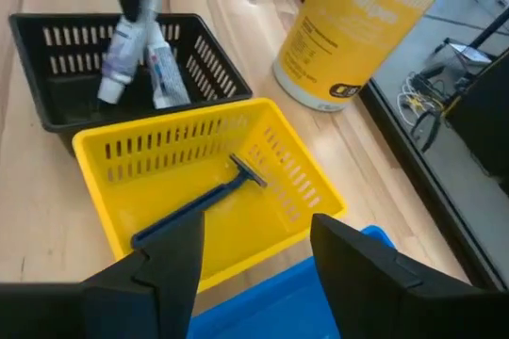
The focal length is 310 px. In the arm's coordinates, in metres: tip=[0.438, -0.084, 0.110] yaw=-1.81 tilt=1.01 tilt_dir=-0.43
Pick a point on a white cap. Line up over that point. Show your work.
White cap: pixel (110, 88)
Spot straight below the gripper: (219, 277)
Offset right in the picture ≈ -0.091 m
Offset up in the picture ≈ 0.158 m
Picture right, in the arm's axes = (cos(yaw), sin(yaw)) = (cos(-1.81), sin(-1.81)) = (-0.237, -0.972)
Picture up, in the arm's axes = (-sin(yaw), cos(yaw)) = (0.972, -0.237)
Move = offset right × picture right + offset up × picture up = -0.091 × (-0.237, -0.972) + 0.158 × (0.972, -0.237) = (0.175, 0.051) m
Target = tip + move = (0.438, -0.084) + (0.175, 0.051) = (0.613, -0.033) m
Length of the move = √(0.175² + 0.051²) = 0.182 m
Lined up before moving (within 0.02 m)? 0.182 ≥ 0.02, so no
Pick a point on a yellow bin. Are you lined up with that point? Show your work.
Yellow bin: pixel (155, 160)
Spot straight below the gripper: (219, 277)
Offset right in the picture ≈ -0.045 m
Offset up in the picture ≈ 0.094 m
Picture right, in the arm's axes = (cos(yaw), sin(yaw)) = (cos(-1.81), sin(-1.81)) = (-0.237, -0.972)
Picture up, in the arm's axes = (-sin(yaw), cos(yaw)) = (0.972, -0.237)
Move = offset right × picture right + offset up × picture up = -0.045 × (-0.237, -0.972) + 0.094 × (0.972, -0.237) = (0.102, 0.021) m
Target = tip + move = (0.438, -0.084) + (0.102, 0.021) = (0.540, -0.063) m
Length of the move = √(0.102² + 0.021²) = 0.104 m
Lined up (within 0.02 m)? 0.104 ≥ 0.02, so no
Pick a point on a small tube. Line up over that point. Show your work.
Small tube: pixel (172, 95)
Spot straight below the gripper: (219, 277)
Offset right in the picture ≈ -0.040 m
Offset up in the picture ≈ 0.161 m
Picture right, in the arm's axes = (cos(yaw), sin(yaw)) = (cos(-1.81), sin(-1.81)) = (-0.237, -0.972)
Picture up, in the arm's axes = (-sin(yaw), cos(yaw)) = (0.972, -0.237)
Move = offset right × picture right + offset up × picture up = -0.040 × (-0.237, -0.972) + 0.161 × (0.972, -0.237) = (0.166, 0.001) m
Target = tip + move = (0.438, -0.084) + (0.166, 0.001) = (0.604, -0.083) m
Length of the move = √(0.166² + 0.001²) = 0.166 m
Lined up before moving (within 0.02 m)? 0.166 ≥ 0.02, so no
